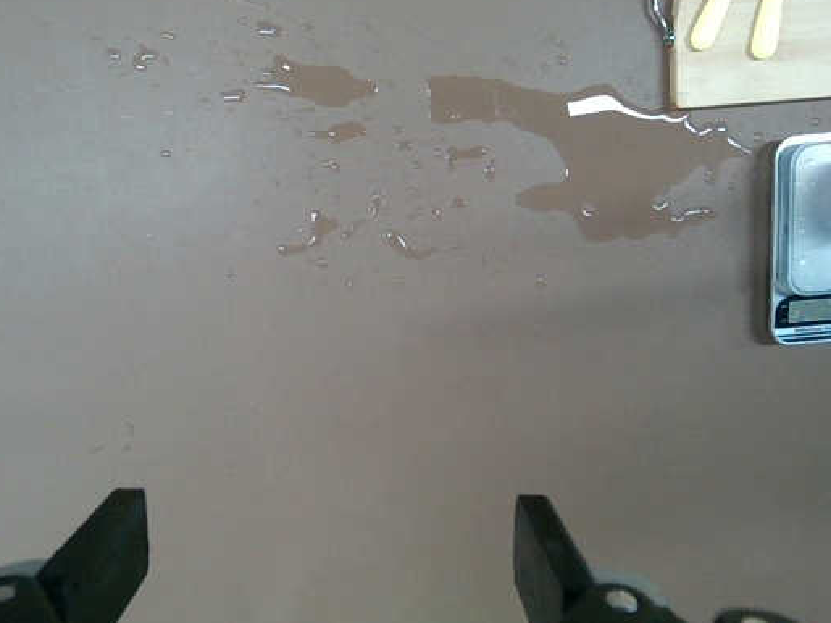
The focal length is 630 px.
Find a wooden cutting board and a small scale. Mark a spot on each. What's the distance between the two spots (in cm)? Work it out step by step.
Wooden cutting board: pixel (830, 42), depth ≈ 57.3 cm
Small scale: pixel (826, 176), depth ≈ 57.1 cm
Offset in the image plane ≈ 12.4 cm
Depth offset = 57.3 - 57.1 = 0.2 cm
Total distance = √(offset in the image plane² + depth offset²) = √(12.4² + 0.2²) = 12.4 cm
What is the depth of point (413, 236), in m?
0.613
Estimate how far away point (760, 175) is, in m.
0.608
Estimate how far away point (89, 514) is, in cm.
65.6
